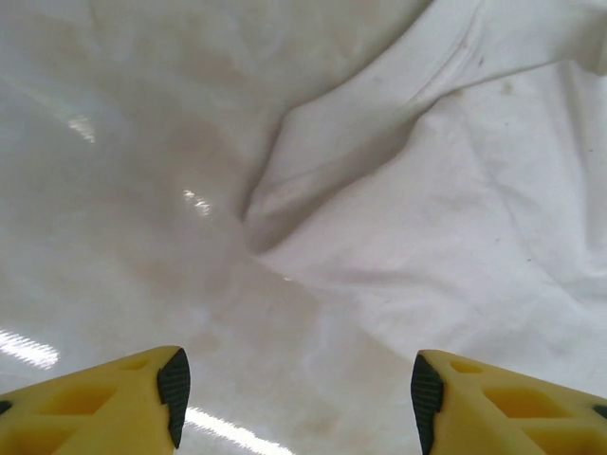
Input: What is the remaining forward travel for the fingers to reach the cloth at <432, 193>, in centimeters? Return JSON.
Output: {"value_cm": 9.0}
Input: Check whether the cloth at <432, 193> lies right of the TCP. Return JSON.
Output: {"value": true}
